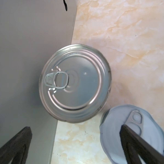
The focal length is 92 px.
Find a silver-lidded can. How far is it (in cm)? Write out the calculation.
Pixel: (75, 83)
Edges: (67, 121), (83, 44)
Span in the image = √((83 - 67)² + (121 - 44)²) = 79 px
Actual span ≈ 8.3 cm
Depth = focal length × actual span / span in the image = 92 × 8.3 / 79 = 9.7 cm
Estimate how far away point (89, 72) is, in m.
0.10
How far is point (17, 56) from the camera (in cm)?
10.6
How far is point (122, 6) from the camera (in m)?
0.25
